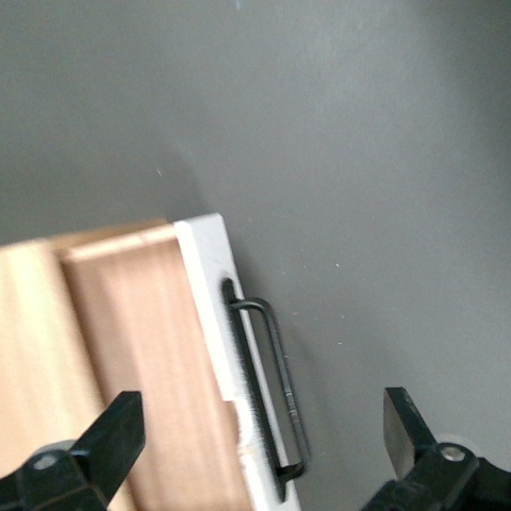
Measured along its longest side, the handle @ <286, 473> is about 16 cm.
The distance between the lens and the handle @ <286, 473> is 36 cm.
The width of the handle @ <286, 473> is 4 cm.
